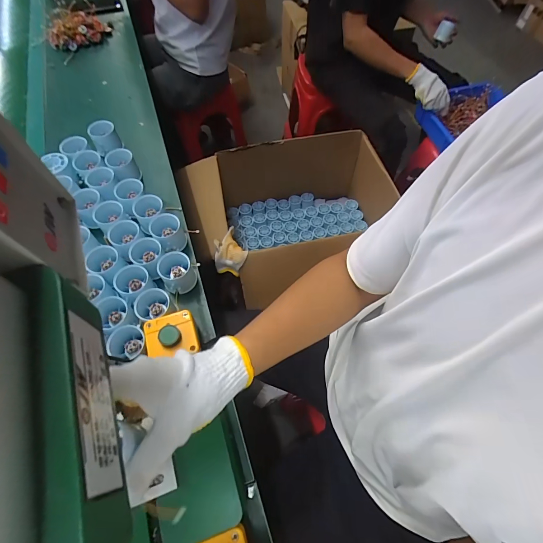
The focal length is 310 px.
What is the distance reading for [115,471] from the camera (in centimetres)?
13.8

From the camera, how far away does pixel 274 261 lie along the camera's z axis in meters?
0.930

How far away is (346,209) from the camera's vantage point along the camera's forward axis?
1.390 meters

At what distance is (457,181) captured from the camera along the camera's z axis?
251mm

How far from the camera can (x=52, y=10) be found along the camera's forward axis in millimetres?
899

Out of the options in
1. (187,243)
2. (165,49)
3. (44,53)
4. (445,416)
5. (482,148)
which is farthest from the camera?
(165,49)

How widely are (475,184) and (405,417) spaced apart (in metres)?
0.250

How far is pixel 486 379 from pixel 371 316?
0.925 feet

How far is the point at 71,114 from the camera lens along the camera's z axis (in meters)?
0.793

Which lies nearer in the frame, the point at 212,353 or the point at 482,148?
the point at 482,148

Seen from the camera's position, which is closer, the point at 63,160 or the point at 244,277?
the point at 63,160

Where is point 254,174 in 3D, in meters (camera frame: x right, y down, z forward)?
(-0.071, -0.397, 1.274)

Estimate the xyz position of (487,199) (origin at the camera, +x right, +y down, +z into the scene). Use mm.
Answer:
(158, -53, 228)

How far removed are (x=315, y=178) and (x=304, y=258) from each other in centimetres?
57.7

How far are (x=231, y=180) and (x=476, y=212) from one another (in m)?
1.136

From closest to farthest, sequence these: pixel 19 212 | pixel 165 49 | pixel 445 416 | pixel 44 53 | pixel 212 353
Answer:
pixel 19 212, pixel 445 416, pixel 212 353, pixel 44 53, pixel 165 49

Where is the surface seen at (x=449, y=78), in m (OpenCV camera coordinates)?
(0.721, -0.782, 1.267)

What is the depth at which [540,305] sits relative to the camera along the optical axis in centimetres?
19.6

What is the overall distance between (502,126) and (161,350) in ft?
1.404

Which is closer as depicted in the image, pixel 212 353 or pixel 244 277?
pixel 212 353

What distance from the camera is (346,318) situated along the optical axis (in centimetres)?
43.0

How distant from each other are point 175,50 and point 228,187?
0.540 metres

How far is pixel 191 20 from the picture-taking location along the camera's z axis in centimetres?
107.2
